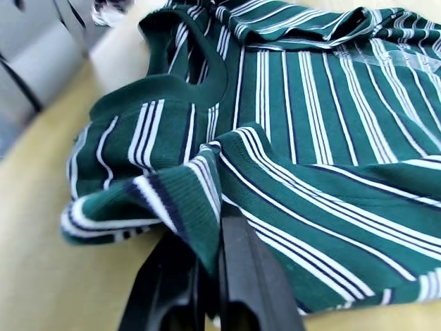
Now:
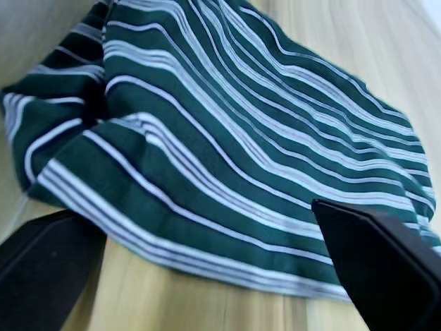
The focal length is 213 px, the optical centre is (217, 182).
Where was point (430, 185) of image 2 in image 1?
out of view
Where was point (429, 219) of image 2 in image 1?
out of view
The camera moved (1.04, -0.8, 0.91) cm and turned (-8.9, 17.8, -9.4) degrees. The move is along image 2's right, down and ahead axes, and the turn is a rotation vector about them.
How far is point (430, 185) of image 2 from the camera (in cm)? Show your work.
Same point in image 1: out of view, so can't triangulate
Estimated depth: about 22.0 cm
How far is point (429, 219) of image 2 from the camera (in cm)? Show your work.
Same point in image 1: out of view, so can't triangulate
Estimated depth: about 19.2 cm
